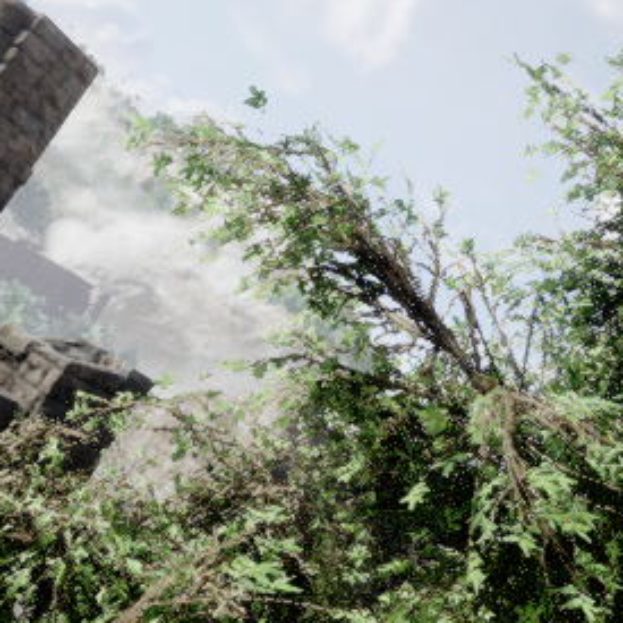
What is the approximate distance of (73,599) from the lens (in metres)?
4.63

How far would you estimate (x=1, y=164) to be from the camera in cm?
1236

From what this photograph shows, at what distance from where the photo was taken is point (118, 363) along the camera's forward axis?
9.84 meters

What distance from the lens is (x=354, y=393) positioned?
11.8ft

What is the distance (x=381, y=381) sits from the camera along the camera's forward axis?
3.59m

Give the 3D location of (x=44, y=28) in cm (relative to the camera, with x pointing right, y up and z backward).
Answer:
(-409, 439, -1211)

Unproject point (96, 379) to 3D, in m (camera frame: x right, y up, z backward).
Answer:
(-2.52, -0.84, -9.00)

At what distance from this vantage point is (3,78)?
1192 cm

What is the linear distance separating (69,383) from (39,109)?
581 centimetres

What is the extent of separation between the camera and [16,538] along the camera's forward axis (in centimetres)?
477

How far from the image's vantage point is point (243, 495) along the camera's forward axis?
5419 millimetres

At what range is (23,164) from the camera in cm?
1263

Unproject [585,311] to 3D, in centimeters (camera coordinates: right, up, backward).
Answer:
(140, -1, -354)
